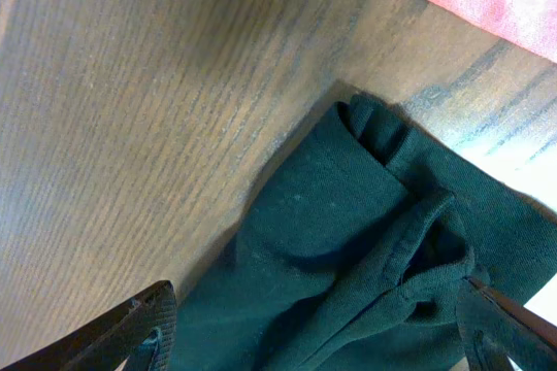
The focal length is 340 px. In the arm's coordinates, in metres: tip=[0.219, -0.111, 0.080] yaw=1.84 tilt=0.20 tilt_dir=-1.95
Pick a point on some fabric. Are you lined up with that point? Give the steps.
Fabric: at (380, 220)
Going straight down, the gripper lands at: (337, 213)
Gap right in the picture ≈ 0.020 m
Gap up in the picture ≈ -0.002 m
Picture right, in the arm's axes = (cos(yaw), sin(yaw)) = (cos(1.84), sin(1.84)) = (-0.266, 0.964)
Picture up, in the arm's axes = (-sin(yaw), cos(yaw)) = (-0.964, -0.266)
Move = gap right × picture right + gap up × picture up = 0.020 × (-0.266, 0.964) + (-0.002) × (-0.964, -0.266) = (-0.003, 0.020) m
New position = tip + move = (0.219, -0.111) + (-0.003, 0.020) = (0.216, -0.091) m
Length of the move = √((-0.003)² + 0.020²) = 0.02022 m
Lined up (within 0.02 m)? 0.02022 ≥ 0.02, so no
